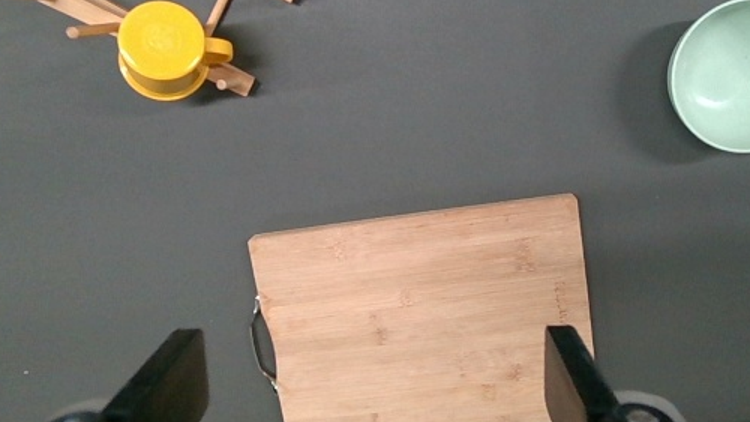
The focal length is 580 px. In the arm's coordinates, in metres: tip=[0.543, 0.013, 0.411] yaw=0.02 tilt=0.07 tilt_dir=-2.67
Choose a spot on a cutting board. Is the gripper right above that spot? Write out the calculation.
Cutting board: at (407, 322)
Going straight down, the gripper lands at: (429, 157)
Offset right in the picture ≈ -0.026 m
Offset up in the picture ≈ -0.168 m
Picture right, in the arm's axes = (cos(yaw), sin(yaw)) = (cos(0.02), sin(0.02)) = (1.000, 0.020)
Picture up, in the arm's axes = (-sin(yaw), cos(yaw)) = (-0.020, 1.000)
Move = offset right · picture right + offset up · picture up = -0.026 · (1.000, 0.020) + (-0.168) · (-0.020, 1.000) = (-0.023, -0.169) m
Goal = tip + move = (0.543, 0.013) + (-0.023, -0.169) = (0.520, -0.156) m
Distance to move = √((-0.023)² + (-0.169)²) = 0.171 m
Lined up (within 0.02 m)? 0.171 ≥ 0.02, so no
